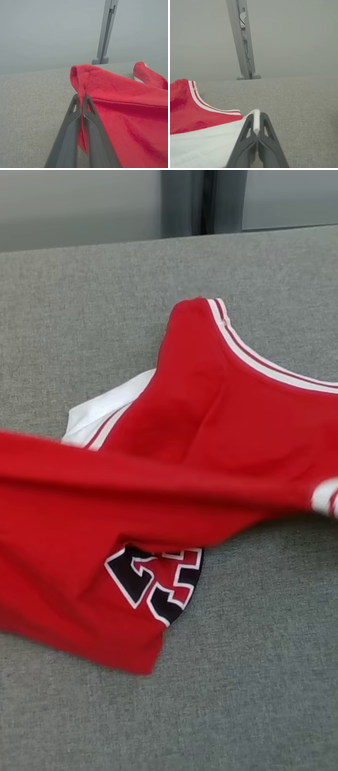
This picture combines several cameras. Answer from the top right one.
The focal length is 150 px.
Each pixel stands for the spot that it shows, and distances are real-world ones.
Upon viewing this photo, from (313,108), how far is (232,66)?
1.634 feet

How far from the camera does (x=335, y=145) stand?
7.37 inches

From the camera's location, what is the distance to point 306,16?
0.58 metres

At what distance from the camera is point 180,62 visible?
0.71m

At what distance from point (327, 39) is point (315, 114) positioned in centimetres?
46.3

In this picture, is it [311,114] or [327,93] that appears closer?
[311,114]

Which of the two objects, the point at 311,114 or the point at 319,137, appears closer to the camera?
the point at 319,137

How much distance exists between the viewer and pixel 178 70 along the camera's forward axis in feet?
2.39

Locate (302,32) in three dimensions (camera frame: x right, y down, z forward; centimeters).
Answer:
(18.7, -19.7, 60.5)

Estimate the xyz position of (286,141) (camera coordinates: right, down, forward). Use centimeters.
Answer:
(4.5, 8.0, 20.0)

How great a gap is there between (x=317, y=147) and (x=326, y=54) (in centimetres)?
53.6

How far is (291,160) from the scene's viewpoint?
175 millimetres

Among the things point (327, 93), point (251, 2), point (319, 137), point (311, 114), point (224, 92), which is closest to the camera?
point (319, 137)

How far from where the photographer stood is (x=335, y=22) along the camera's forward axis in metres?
0.57

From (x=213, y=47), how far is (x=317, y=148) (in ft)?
1.93

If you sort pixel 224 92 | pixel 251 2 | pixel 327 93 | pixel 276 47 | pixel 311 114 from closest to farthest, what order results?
pixel 311 114
pixel 327 93
pixel 224 92
pixel 251 2
pixel 276 47

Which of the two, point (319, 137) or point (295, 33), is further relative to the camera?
point (295, 33)

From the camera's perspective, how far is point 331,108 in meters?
0.25

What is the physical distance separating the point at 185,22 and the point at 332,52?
0.59m

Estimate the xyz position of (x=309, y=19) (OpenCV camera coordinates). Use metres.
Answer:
(0.203, -0.235, 0.581)

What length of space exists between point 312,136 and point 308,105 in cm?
7.4

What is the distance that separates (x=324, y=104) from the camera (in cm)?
26.6

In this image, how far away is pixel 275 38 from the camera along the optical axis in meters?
0.63
